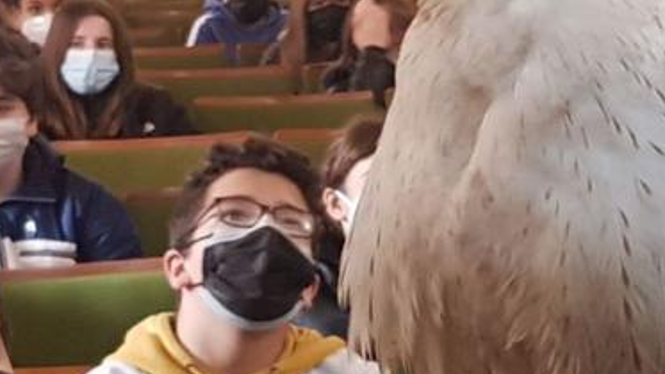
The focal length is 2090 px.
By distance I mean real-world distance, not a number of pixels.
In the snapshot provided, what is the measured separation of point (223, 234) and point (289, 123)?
2.87 m

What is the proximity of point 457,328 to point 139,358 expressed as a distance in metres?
1.86

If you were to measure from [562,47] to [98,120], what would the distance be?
16.5ft

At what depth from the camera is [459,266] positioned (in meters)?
1.35

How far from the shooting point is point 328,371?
129 inches

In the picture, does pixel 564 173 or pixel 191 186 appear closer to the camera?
pixel 564 173

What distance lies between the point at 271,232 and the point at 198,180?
0.26 metres

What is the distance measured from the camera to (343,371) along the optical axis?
3.28m

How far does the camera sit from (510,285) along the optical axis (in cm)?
133

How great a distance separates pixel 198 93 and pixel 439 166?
19.1 feet

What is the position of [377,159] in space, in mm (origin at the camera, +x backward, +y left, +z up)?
(-1455, -31, 19)

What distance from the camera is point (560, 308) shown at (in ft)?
4.32

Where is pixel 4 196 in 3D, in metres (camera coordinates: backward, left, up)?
(-4.79, 0.74, -0.02)

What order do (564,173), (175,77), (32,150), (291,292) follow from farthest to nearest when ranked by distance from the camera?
(175,77)
(32,150)
(291,292)
(564,173)

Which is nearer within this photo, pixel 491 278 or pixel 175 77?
pixel 491 278

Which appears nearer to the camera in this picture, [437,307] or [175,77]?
[437,307]

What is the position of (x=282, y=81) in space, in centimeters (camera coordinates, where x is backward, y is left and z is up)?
(-734, 17, 37)

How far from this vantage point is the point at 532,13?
1.36 meters

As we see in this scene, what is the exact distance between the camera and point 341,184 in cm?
391

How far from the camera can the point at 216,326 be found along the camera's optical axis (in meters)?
3.23

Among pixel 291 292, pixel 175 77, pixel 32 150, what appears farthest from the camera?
pixel 175 77

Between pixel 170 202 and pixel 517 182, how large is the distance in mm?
3629

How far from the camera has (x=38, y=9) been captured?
804 centimetres
